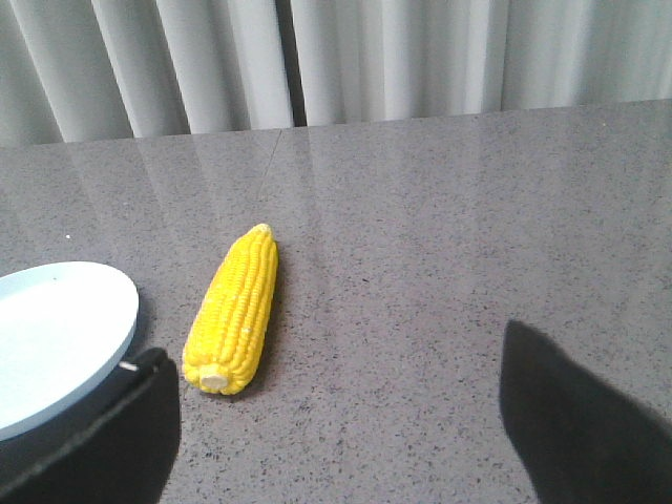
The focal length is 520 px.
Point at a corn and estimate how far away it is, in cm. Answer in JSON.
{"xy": [225, 341], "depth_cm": 33.6}
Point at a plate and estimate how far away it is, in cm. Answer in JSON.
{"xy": [68, 314], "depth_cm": 43.6}
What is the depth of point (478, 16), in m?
0.668
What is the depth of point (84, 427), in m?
0.081
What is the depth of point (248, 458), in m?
0.312
